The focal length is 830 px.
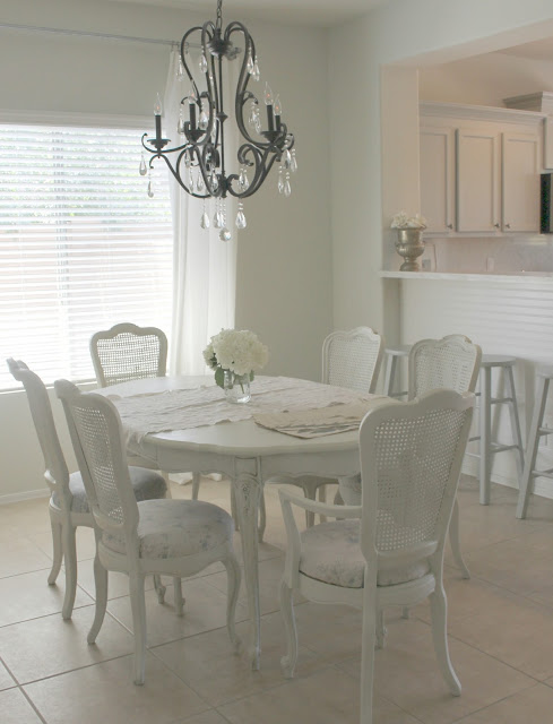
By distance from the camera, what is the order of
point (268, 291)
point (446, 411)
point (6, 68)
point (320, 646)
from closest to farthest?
point (446, 411) → point (320, 646) → point (6, 68) → point (268, 291)

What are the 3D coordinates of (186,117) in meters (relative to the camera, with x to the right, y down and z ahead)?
(-0.54, -1.46, 4.96)

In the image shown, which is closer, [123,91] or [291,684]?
[291,684]

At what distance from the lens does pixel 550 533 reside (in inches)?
157

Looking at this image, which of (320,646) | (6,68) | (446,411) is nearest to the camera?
(446,411)

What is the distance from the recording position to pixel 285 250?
5.49m

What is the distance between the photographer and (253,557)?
110 inches

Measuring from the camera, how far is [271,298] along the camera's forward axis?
18.0 ft

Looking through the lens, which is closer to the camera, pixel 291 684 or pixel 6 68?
pixel 291 684

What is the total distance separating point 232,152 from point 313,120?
2.37ft

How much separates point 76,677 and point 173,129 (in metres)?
3.25

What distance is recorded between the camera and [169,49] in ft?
16.2

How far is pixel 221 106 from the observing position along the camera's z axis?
11.3ft

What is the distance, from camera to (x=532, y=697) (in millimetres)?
2572

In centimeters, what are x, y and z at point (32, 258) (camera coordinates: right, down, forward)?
(-139, -59, 473)

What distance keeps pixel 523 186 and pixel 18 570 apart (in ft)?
15.3

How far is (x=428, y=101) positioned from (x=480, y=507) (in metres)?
2.90

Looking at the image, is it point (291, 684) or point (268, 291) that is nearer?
point (291, 684)

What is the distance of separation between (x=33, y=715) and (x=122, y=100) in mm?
3488

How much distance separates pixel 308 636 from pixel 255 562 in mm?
420

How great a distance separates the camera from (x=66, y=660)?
9.46 feet

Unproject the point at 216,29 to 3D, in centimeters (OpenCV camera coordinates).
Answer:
(-23, -125, 312)

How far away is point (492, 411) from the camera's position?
15.6ft
